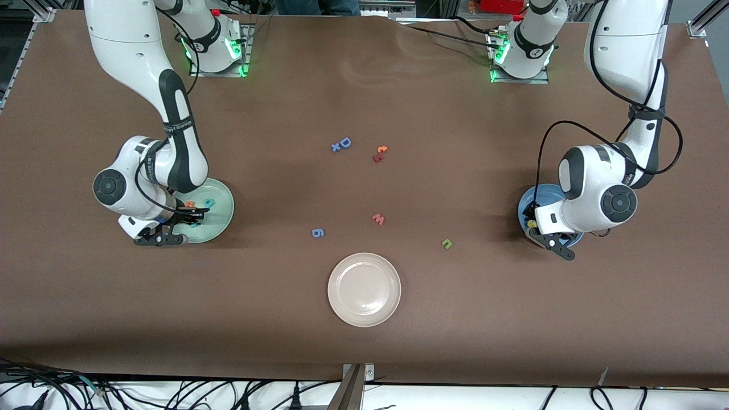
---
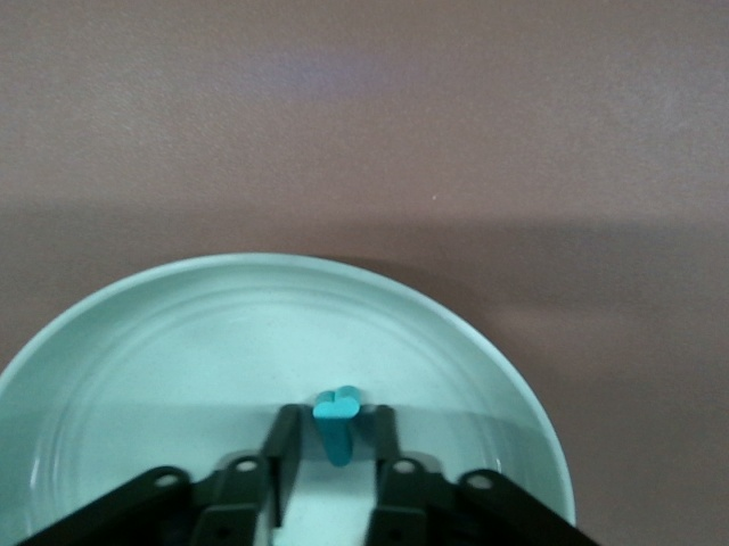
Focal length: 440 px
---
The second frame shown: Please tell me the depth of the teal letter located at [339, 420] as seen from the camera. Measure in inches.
around 5.7 inches
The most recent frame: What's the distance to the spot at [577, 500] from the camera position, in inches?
around 6.6 inches
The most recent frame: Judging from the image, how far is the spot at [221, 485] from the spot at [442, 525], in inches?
around 2.2 inches
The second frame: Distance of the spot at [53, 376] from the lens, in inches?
around 5.5 inches
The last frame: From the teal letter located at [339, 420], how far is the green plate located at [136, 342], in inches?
around 2.8 inches
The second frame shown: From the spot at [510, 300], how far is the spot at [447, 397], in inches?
around 1.6 inches
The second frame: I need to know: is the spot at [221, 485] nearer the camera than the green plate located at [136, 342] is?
yes
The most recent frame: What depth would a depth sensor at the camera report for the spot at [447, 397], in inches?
around 5.9 inches
